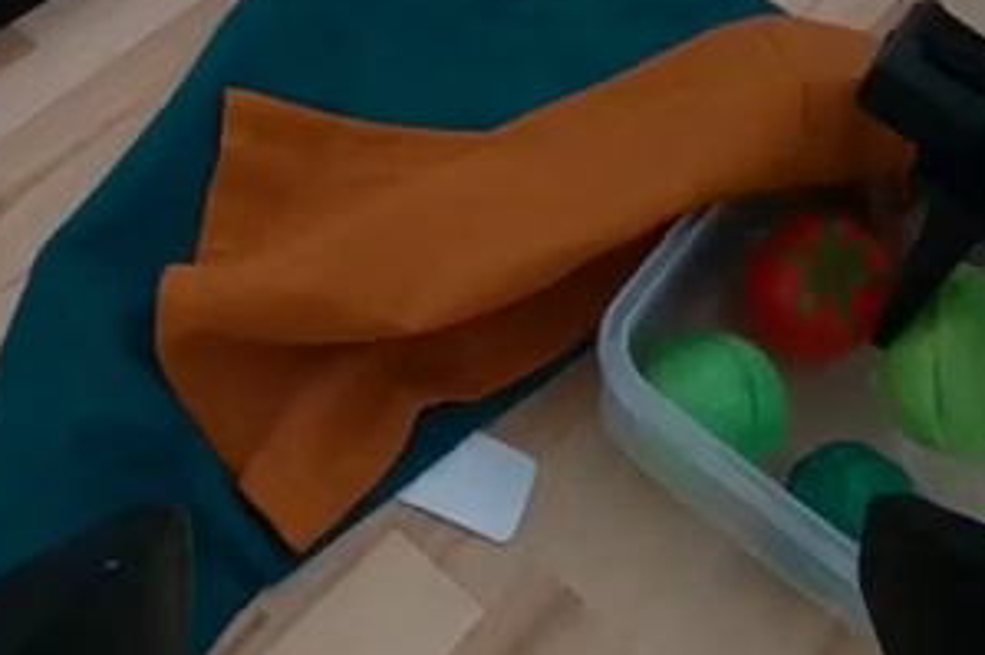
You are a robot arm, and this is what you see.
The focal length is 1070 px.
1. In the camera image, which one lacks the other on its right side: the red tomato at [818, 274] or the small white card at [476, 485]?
The red tomato
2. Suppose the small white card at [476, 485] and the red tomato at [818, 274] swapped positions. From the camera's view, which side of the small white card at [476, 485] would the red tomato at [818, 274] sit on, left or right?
Left
